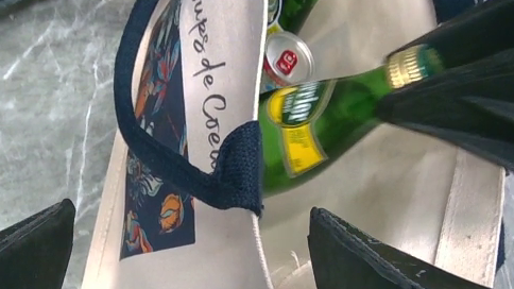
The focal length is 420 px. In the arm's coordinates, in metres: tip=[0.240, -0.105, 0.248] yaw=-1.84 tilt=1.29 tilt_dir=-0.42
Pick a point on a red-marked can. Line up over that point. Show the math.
Red-marked can: pixel (289, 61)
Going straight down, the gripper lands at: (70, 278)
Error right in the image ≈ 0.134 m
Error up in the image ≈ 0.174 m
Image right, in the arm's axes = (cos(yaw), sin(yaw)) = (cos(-1.84), sin(-1.84)) = (-0.266, -0.964)
Image up, in the arm's axes = (-sin(yaw), cos(yaw)) = (0.964, -0.266)
Move = error right × image right + error up × image up = 0.134 × (-0.266, -0.964) + 0.174 × (0.964, -0.266) = (0.132, -0.175) m
Goal = tip + move = (0.240, -0.105) + (0.132, -0.175) = (0.372, -0.280) m
Length of the move = √(0.132² + (-0.175)²) = 0.219 m
Lined up before the move (within 0.02 m)? 0.219 ≥ 0.02, so no
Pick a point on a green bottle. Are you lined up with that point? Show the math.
Green bottle: pixel (310, 120)
Going straight down, the gripper lands at: (70, 278)
Error right in the image ≈ 0.080 m
Error up in the image ≈ 0.068 m
Image right, in the arm's axes = (cos(yaw), sin(yaw)) = (cos(-1.84), sin(-1.84)) = (-0.266, -0.964)
Image up, in the arm's axes = (-sin(yaw), cos(yaw)) = (0.964, -0.266)
Move = error right × image right + error up × image up = 0.080 × (-0.266, -0.964) + 0.068 × (0.964, -0.266) = (0.044, -0.095) m
Goal = tip + move = (0.240, -0.105) + (0.044, -0.095) = (0.284, -0.200) m
Length of the move = √(0.044² + (-0.095)²) = 0.105 m
Lined up (within 0.02 m)? 0.105 ≥ 0.02, so no
